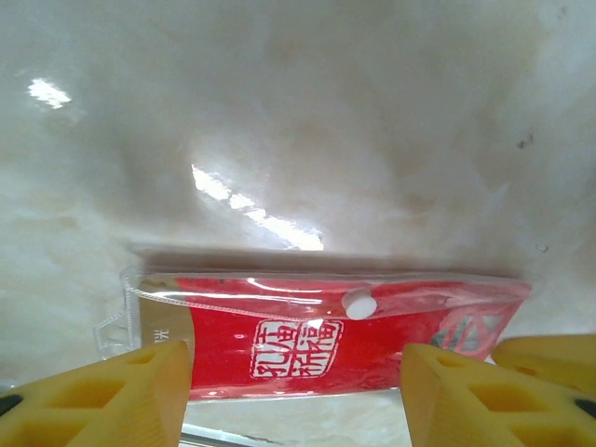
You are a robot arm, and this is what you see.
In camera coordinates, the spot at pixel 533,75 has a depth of 11.1 cm.
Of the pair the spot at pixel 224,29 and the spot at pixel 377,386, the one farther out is the spot at pixel 377,386.
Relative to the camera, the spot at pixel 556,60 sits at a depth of 10.9 cm.
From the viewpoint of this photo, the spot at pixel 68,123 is 9.6 cm away.
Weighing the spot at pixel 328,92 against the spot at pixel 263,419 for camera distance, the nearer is the spot at pixel 328,92.
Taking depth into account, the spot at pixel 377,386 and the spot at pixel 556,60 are 14.9 cm apart.
